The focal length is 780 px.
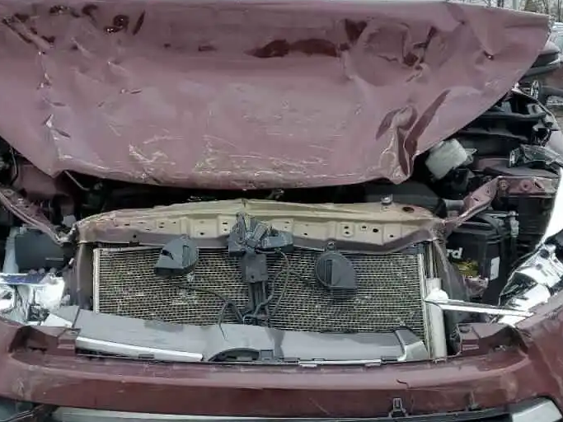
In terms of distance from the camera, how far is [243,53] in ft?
8.98

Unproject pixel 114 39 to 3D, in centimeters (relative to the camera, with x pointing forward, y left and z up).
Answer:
(274, 58, 59)

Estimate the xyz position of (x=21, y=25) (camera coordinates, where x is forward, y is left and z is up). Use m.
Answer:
(2.75, 0.91, 0.65)

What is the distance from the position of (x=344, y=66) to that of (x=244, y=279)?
976 millimetres

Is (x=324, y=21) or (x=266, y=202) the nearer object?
(x=266, y=202)

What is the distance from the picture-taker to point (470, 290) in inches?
92.7

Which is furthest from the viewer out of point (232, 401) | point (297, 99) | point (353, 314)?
point (297, 99)

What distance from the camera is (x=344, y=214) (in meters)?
2.26

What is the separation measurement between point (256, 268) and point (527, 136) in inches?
62.3

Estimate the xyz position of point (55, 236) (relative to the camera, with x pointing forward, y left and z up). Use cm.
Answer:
(227, 66, -7)

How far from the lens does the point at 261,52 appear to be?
2.74m

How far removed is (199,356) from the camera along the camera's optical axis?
70.4 inches

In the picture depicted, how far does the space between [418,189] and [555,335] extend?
96cm

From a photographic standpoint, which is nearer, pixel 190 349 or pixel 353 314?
pixel 190 349

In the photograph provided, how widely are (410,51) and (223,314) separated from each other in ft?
4.09

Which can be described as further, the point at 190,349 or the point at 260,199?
the point at 260,199

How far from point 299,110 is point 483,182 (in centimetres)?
71

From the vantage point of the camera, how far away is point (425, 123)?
258cm

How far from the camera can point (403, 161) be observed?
8.08ft

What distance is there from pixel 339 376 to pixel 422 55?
1.48 meters

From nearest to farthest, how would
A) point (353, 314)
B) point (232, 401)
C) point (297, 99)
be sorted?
point (232, 401)
point (353, 314)
point (297, 99)

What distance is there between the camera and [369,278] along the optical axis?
7.22ft

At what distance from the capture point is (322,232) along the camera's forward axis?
2238 mm
